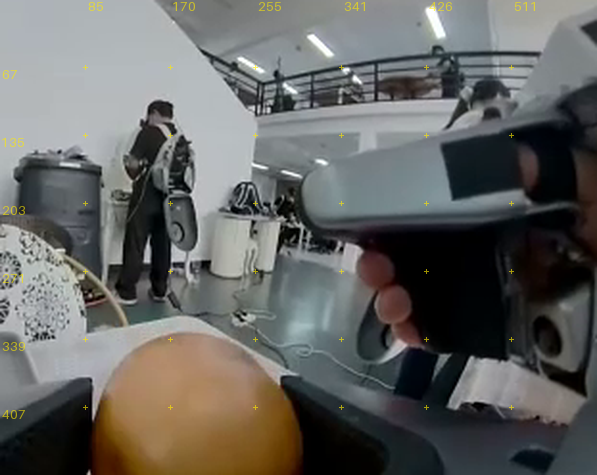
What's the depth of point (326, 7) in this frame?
5.72 m
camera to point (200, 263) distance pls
3.46 m
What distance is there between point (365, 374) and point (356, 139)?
4.71 m
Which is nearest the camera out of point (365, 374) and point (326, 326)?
point (365, 374)
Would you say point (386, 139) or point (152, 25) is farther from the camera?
point (386, 139)
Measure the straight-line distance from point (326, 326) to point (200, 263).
1.81 m
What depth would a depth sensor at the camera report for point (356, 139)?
5.59 m
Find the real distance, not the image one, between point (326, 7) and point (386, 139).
3.45 m
